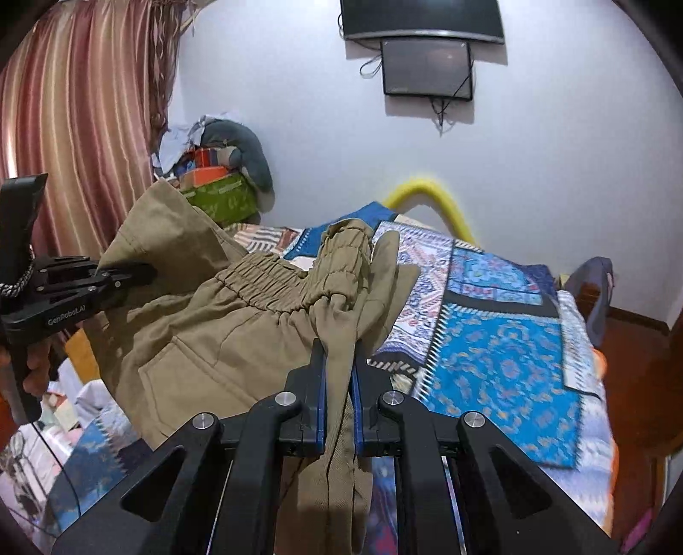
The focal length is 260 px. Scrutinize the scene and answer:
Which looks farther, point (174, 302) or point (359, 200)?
point (359, 200)

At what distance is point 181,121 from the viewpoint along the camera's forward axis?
4.805ft

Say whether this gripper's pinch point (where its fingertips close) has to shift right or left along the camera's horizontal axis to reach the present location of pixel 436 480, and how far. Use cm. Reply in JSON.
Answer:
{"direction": "right", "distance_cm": 2.2}

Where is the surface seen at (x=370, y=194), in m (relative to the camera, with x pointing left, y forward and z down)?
(-0.191, 1.310, -0.465)

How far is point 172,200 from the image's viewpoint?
20.4cm

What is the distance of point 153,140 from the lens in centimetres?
127.6

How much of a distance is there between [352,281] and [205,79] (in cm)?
198.8

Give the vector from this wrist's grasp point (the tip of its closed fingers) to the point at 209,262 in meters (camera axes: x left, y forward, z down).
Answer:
(0.116, 0.096, -0.056)

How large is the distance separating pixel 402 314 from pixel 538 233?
3.707 ft

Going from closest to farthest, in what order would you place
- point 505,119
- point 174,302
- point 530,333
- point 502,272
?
point 174,302, point 530,333, point 502,272, point 505,119

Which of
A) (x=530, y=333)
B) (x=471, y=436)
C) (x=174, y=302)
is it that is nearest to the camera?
(x=471, y=436)

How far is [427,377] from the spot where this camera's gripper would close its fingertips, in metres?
0.235

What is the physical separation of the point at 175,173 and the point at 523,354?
1.802m

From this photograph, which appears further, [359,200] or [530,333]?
[359,200]

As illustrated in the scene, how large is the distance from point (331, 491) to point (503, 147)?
1312 mm

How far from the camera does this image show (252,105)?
1.255 meters

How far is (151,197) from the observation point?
20.1 cm

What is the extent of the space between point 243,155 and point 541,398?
62.10 inches

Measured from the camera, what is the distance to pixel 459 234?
1.194 m

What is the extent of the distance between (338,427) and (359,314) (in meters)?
0.051

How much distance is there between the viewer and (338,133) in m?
1.191

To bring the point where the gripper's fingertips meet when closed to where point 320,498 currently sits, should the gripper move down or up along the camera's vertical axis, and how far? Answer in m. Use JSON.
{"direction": "down", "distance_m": 0.043}

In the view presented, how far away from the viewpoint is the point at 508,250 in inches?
44.84

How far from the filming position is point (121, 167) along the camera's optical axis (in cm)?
105.8

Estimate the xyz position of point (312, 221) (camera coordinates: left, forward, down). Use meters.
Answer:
(0.125, 1.547, -0.374)

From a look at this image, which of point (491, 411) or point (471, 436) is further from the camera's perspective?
point (491, 411)

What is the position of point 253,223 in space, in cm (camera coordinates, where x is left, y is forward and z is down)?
(52.3, 164.4, -39.8)
